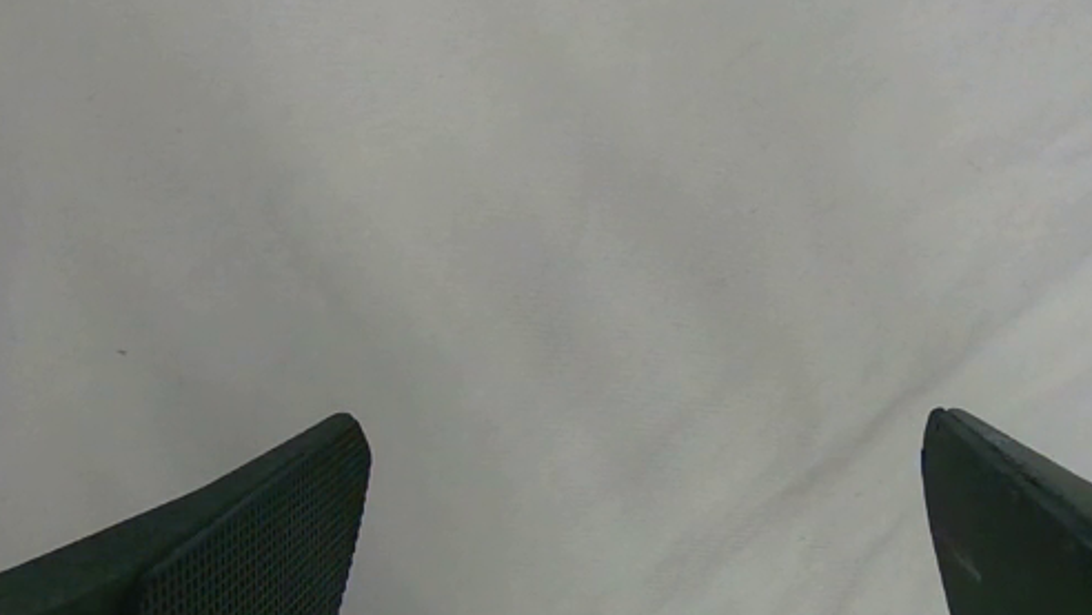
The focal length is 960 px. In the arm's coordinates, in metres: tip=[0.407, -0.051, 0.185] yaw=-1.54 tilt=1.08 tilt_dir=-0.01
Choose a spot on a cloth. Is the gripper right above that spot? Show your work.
Cloth: at (631, 132)
Spot straight below the gripper: (609, 478)
Error right in the image ≈ 0.007 m
Error up in the image ≈ 0.116 m
Image right, in the arm's axes = (cos(yaw), sin(yaw)) = (cos(-1.54), sin(-1.54)) = (0.031, -1.000)
Image up, in the arm's axes = (-sin(yaw), cos(yaw)) = (1.000, 0.031)
Move = error right * image right + error up * image up = 0.007 * (0.031, -1.000) + 0.116 * (1.000, 0.031) = (0.116, -0.003) m
Goal = tip + move = (0.407, -0.051) + (0.116, -0.003) = (0.523, -0.054) m
Length of the move = sqrt(0.116^2 + (-0.003)^2) = 0.116 m
Lined up (within 0.02 m)? 0.116 >= 0.02, so no
